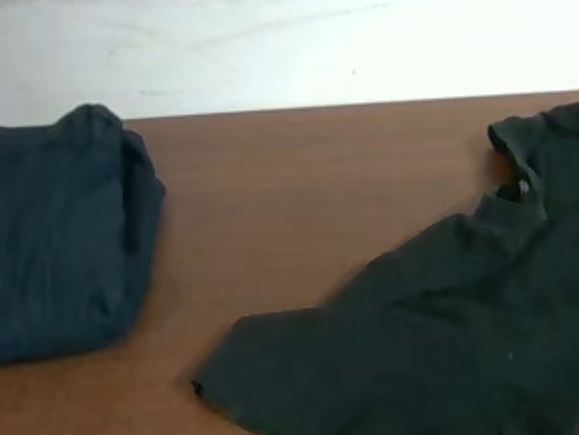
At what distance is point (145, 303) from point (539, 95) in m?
0.446

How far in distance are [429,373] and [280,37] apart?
1.185ft

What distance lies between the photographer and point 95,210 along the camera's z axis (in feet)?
1.327

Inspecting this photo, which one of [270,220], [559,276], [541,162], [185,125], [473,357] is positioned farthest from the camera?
[185,125]

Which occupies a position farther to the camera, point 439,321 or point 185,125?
point 185,125

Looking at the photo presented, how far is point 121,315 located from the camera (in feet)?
1.129

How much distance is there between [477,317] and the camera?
0.365 meters

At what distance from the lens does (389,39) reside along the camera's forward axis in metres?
0.599

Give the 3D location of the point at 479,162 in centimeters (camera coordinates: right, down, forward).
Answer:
(15.0, -4.4, 52.4)

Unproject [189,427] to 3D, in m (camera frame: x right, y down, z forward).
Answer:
(-0.047, 0.098, 0.307)

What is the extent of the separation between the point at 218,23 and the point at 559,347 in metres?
0.388

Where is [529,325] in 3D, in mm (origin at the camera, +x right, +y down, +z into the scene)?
(129, 58, 358)

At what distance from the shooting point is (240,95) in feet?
2.010

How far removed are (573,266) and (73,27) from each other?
0.439 metres

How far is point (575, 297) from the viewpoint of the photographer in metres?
0.378

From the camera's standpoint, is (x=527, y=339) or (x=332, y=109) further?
(x=332, y=109)

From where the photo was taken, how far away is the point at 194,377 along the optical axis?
33.0 cm

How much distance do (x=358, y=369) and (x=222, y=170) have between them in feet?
0.788

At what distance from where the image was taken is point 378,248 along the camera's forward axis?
1.400 feet

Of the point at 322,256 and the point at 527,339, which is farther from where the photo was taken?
the point at 322,256

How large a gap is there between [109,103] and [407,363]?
0.393m

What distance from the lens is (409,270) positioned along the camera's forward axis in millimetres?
401

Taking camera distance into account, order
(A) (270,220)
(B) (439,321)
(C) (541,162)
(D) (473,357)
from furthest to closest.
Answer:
(C) (541,162) → (A) (270,220) → (B) (439,321) → (D) (473,357)
